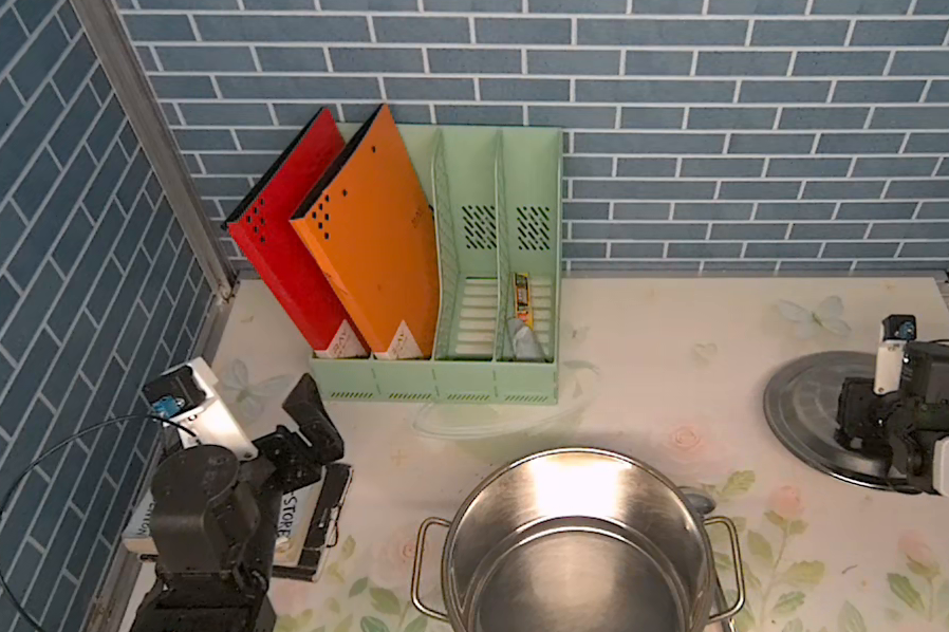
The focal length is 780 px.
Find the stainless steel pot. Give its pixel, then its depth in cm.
(577, 581), 92.6 cm
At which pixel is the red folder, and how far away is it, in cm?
(263, 235), 88.8 cm
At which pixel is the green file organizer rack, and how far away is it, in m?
(498, 298), 1.161 m
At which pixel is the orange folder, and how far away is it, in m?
(371, 218), 0.917 m
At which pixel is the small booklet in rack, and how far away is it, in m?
(526, 345), 1.119 m
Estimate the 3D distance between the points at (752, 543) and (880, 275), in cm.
55.8
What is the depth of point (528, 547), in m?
0.93
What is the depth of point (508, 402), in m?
1.06
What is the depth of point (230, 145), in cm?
108.0
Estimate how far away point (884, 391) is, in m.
0.91
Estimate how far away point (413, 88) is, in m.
1.01
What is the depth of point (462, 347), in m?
1.14
